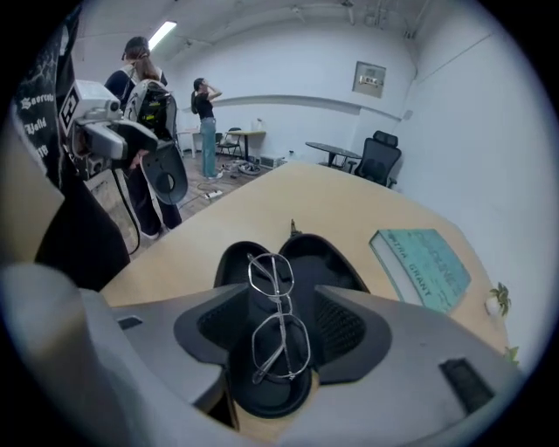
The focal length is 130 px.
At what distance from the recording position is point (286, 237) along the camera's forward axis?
22.1 cm

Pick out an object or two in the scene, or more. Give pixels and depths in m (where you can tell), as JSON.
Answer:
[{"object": "case", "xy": [307, 254], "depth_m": 0.176}, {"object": "glasses", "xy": [277, 319]}]

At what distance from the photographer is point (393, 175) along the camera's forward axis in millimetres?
1536

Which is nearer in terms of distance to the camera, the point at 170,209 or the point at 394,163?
the point at 170,209

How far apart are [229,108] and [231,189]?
2312mm

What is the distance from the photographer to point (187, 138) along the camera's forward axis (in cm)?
341.5

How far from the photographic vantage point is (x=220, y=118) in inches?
106.79

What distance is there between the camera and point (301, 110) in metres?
1.958

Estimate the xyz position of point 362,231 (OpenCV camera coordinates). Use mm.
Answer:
(176, 24, 252)

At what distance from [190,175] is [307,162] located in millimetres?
2588

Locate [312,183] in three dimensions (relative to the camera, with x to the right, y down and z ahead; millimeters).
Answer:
(106, -121, 415)

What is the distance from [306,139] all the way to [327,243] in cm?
265.1

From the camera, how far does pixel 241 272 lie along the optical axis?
0.140m

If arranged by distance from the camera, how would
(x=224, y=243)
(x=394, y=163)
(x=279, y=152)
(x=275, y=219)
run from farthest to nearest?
(x=279, y=152) > (x=394, y=163) > (x=275, y=219) > (x=224, y=243)

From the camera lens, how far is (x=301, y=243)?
0.181 metres

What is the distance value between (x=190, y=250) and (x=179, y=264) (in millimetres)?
29

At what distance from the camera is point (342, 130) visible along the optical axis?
6.148ft

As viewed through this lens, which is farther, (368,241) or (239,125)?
(239,125)
